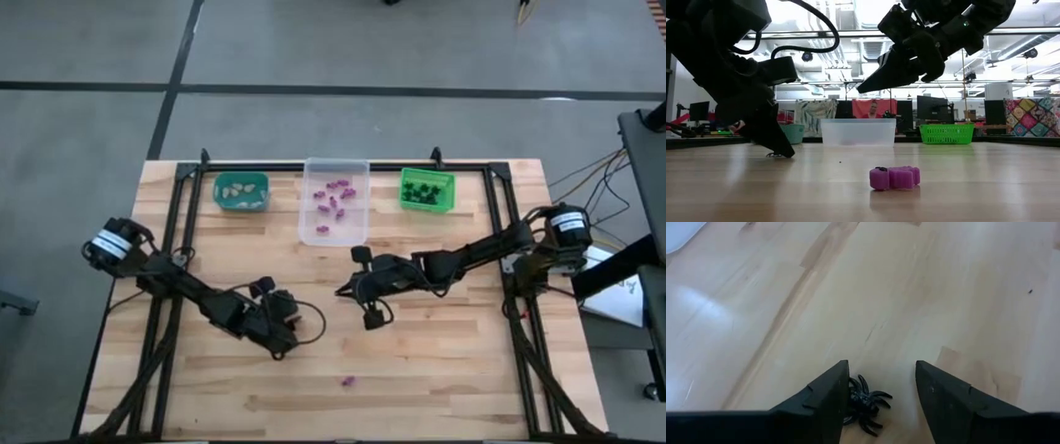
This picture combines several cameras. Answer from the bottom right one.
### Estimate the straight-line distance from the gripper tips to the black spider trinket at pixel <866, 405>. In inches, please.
0.8 in.

